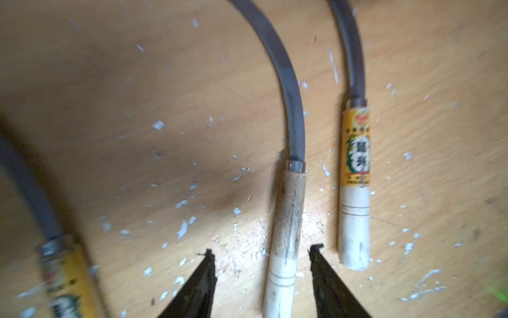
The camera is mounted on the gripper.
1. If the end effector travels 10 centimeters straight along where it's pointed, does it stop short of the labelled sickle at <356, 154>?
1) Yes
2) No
2)
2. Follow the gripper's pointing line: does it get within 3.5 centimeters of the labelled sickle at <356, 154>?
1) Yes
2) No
2)
